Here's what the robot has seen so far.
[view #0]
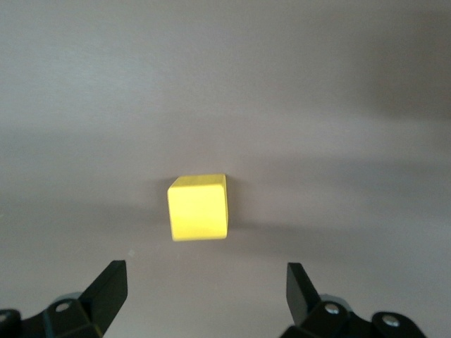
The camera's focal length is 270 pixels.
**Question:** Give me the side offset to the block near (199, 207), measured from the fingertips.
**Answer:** left by 0.5 in

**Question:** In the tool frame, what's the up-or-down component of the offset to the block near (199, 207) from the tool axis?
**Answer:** up by 0.7 in

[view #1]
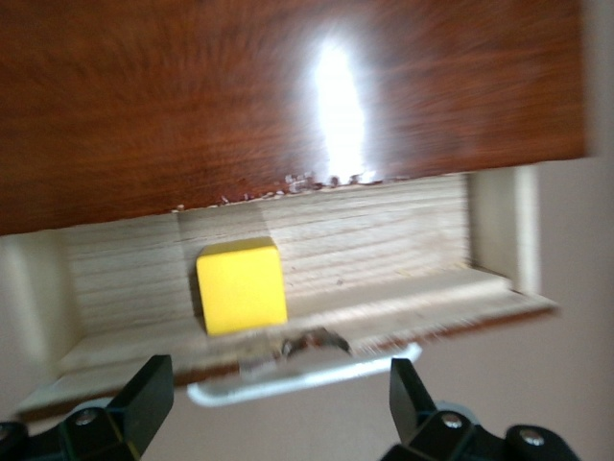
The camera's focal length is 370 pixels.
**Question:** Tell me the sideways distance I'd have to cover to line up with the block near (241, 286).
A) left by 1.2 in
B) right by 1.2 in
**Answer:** A

